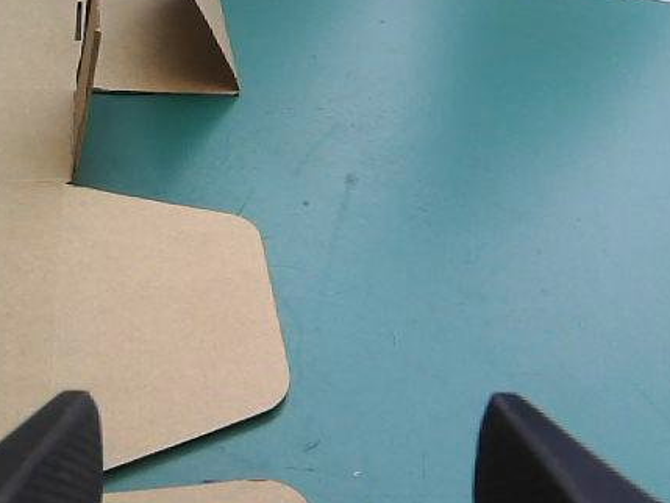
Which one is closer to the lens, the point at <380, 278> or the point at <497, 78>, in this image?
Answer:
The point at <380, 278>.
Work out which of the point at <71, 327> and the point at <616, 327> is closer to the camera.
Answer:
The point at <71, 327>.
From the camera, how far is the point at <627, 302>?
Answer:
41.1 centimeters.
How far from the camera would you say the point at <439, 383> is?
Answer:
34.9 centimeters.
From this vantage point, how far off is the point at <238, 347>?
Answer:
34.2 centimeters.
